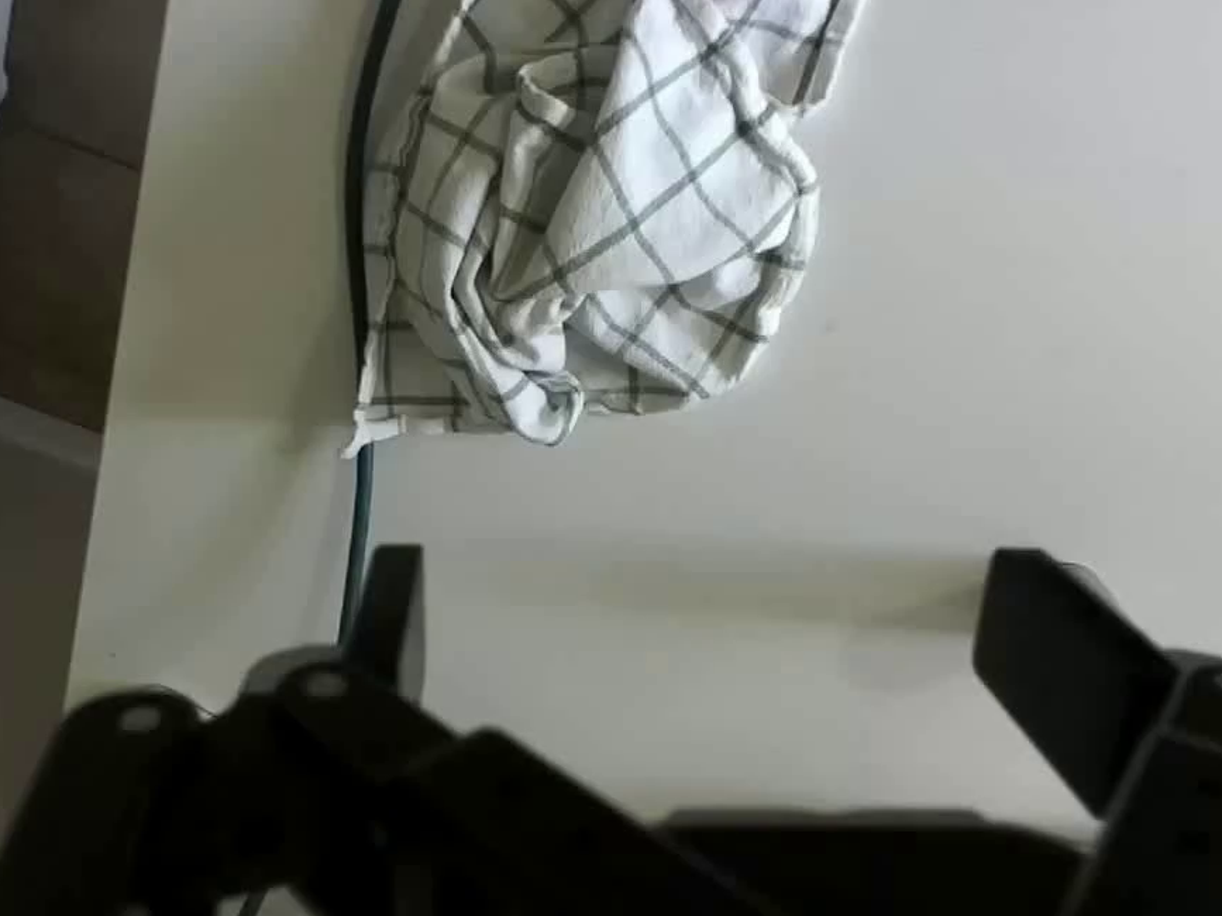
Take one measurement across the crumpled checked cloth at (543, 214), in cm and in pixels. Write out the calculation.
Real size ≈ 22.0 cm
Edges: (346, 214), (818, 214)
Apparent size = 818 − 346 = 472 px
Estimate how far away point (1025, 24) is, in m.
0.422
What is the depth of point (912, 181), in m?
0.451
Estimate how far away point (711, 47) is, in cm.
42.9
